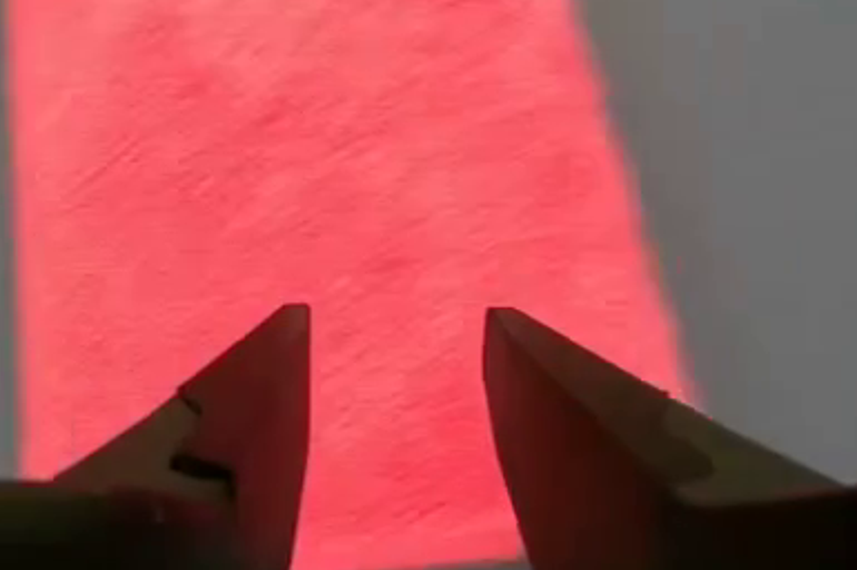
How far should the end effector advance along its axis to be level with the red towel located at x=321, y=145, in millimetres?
103

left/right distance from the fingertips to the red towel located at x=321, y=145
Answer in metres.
left 0.012

